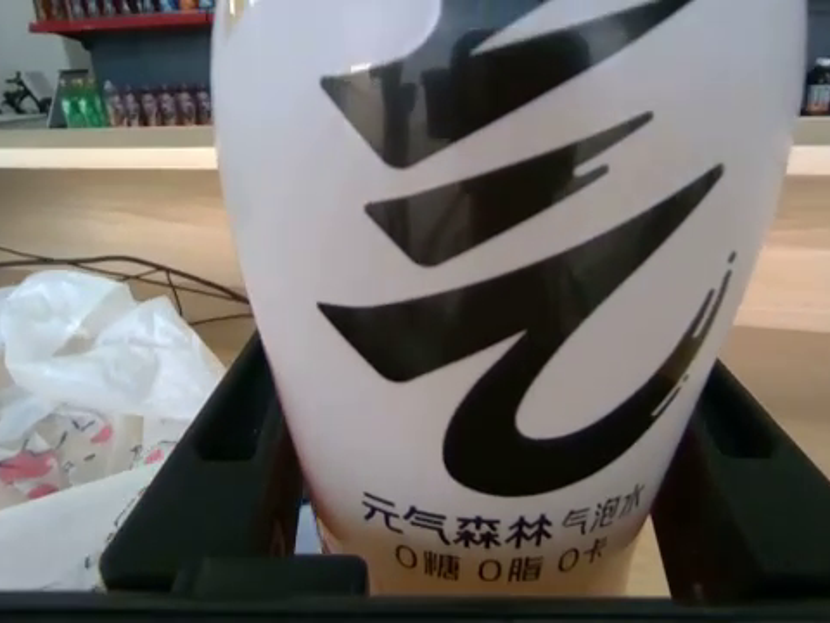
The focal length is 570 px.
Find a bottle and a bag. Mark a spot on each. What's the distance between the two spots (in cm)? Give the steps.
Bottle: at (490, 395), depth ~ 6.4 cm
Bag: at (44, 378), depth ~ 33.0 cm
Difference in the image plane ~ 23.1 cm
Depth difference = 33.0 - 6.4 = 26.6 cm
Total distance = sqrt(difference in the image plane**2 + depth difference**2) = sqrt(23.1**2 + 26.6**2) = 35.2 cm
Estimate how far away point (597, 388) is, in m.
0.065
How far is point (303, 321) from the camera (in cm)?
6.6
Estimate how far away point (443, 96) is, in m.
0.049
